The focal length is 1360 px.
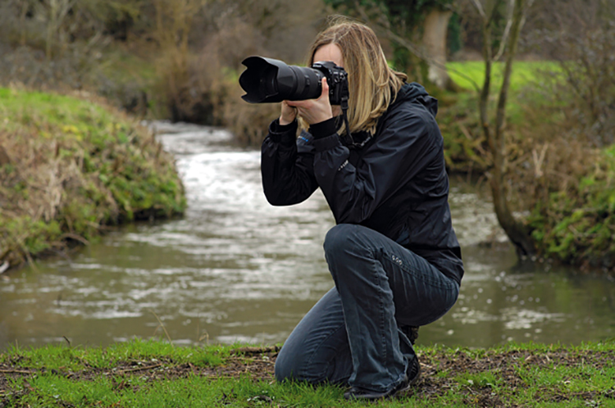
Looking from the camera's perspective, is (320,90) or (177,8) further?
(177,8)

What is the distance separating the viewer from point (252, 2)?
64250 mm

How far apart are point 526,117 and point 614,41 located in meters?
5.34

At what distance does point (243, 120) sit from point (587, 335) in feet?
102

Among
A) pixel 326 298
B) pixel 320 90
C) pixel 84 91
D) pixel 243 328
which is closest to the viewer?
pixel 320 90

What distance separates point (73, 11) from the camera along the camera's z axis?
6178cm

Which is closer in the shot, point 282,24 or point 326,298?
point 326,298

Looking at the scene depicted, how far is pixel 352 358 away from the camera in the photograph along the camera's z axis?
6137mm

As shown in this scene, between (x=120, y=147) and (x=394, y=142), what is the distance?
59.1 ft

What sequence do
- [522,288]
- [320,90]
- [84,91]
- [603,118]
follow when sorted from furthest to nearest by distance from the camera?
1. [84,91]
2. [603,118]
3. [522,288]
4. [320,90]

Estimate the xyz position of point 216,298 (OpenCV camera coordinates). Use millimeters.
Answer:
(-991, 1027, 14719)

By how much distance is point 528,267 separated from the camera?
58.2ft

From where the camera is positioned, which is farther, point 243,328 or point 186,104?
point 186,104

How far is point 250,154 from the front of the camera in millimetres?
38625

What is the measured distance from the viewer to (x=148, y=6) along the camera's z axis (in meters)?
72.1

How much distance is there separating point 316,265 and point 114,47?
54.0 m

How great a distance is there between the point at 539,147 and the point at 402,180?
13512mm

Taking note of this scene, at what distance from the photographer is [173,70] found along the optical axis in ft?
166

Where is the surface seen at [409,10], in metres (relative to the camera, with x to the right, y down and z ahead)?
(2.76, -5.24, 36.69)

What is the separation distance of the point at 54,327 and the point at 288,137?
21.3 feet

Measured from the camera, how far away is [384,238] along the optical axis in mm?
5703

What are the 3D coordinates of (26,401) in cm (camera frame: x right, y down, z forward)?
(-120, 84, 579)

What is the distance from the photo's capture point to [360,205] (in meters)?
5.54
